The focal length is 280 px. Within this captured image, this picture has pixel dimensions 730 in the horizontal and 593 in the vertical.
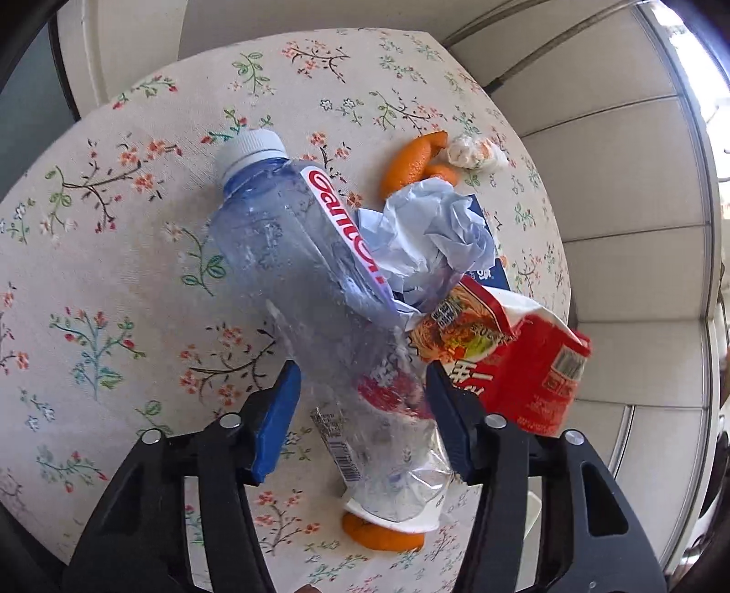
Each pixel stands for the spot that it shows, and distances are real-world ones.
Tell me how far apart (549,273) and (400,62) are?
11.95 inches

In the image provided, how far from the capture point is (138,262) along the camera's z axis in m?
0.097

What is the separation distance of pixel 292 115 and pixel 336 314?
0.125m

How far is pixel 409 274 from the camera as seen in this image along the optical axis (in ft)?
0.378

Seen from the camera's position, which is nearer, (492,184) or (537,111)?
(492,184)

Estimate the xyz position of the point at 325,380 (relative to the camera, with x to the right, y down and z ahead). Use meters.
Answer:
(-0.017, 0.035, 0.117)

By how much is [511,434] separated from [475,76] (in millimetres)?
949

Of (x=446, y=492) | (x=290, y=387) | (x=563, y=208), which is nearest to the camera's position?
(x=290, y=387)

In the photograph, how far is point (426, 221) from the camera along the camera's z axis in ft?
0.378

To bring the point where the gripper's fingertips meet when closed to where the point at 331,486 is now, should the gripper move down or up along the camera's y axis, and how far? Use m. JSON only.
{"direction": "down", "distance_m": 0.083}

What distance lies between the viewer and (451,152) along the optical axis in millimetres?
179

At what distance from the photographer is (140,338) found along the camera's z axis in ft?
0.320

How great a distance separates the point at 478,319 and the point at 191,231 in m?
0.137

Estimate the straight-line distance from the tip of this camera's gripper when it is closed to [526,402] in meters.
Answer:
0.104

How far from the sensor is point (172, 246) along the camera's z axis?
10.6cm

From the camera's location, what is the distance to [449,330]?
0.118m

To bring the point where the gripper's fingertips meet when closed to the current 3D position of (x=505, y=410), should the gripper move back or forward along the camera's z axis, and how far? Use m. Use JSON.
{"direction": "forward", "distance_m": 0.019}

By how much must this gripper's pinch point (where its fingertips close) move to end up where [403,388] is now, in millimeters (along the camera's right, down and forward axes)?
(16, 3, -18)

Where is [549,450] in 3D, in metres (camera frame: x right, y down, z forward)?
(0.055, 0.046, 0.062)

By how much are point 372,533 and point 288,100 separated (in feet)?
0.927

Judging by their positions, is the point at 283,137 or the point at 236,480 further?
the point at 283,137

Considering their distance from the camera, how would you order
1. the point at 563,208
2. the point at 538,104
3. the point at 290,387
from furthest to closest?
the point at 563,208 > the point at 538,104 > the point at 290,387

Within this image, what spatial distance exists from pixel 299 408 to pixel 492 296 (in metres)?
0.111

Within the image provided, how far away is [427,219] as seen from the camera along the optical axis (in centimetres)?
11.5

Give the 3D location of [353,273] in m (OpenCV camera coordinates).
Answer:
(-0.004, -0.009, 0.096)

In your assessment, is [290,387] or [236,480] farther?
[290,387]

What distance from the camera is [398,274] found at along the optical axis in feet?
0.377
